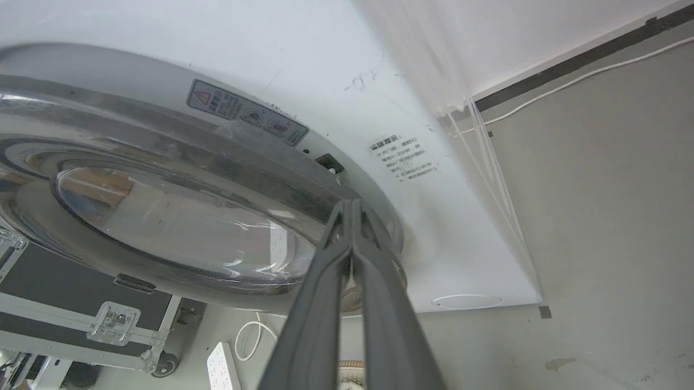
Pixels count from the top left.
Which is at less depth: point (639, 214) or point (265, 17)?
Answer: point (265, 17)
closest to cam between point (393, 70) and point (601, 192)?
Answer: point (393, 70)
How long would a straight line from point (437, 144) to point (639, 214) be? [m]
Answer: about 0.551 metres
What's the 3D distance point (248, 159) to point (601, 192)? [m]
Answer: about 0.660 metres
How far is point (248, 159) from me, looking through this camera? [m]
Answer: about 0.134 metres
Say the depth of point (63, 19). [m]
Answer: about 0.116 metres
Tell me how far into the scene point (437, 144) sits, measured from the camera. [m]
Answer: about 0.158 metres
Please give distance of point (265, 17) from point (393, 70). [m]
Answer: about 0.061 metres
